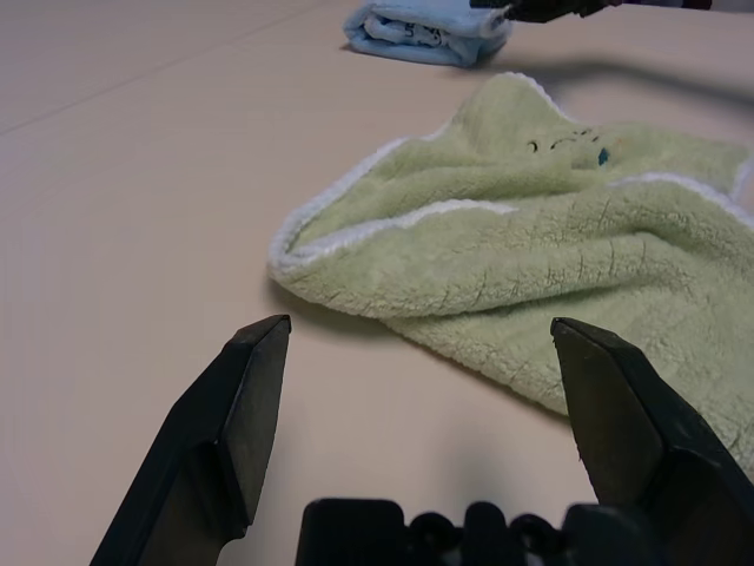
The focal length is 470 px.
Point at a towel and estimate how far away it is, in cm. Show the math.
Pixel: (438, 32)
Opposite edges: (345, 23), (506, 37)
Size in pixels = sqrt((506 - 345)^2 + (37 - 23)^2) = 162 px
Actual size ≈ 16.7 cm
Distance = focal length * actual size / size in pixels = 470 * 16.7 / 162 = 48.5 cm
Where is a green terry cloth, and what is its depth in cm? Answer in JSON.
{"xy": [490, 226], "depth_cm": 24.7}
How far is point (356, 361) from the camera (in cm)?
20.6
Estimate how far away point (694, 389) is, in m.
0.179
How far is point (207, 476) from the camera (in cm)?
7.6
